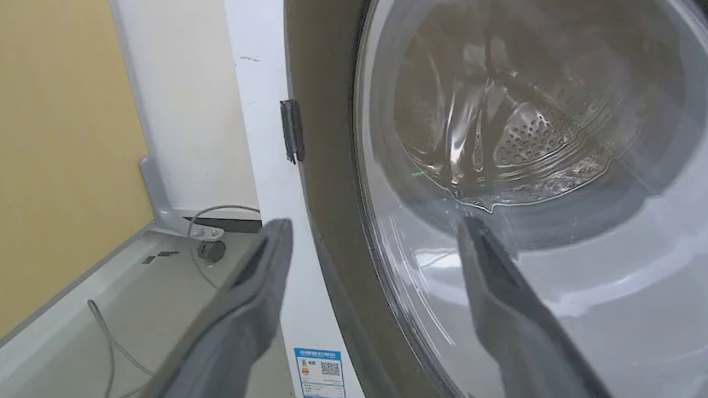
1. Distance of the spot at (274, 392) from the lens? Tell me briefly.
Maybe 27.8 inches.
2. Distance of the spot at (103, 295) from the lens? Tell me briefly.
Maybe 39.6 inches.
3. Distance of the spot at (82, 81) from the lens? Tell me briefly.
Maybe 35.5 inches.
4. Distance of the spot at (6, 222) from the lens? Tell me briefly.
Maybe 30.5 inches.
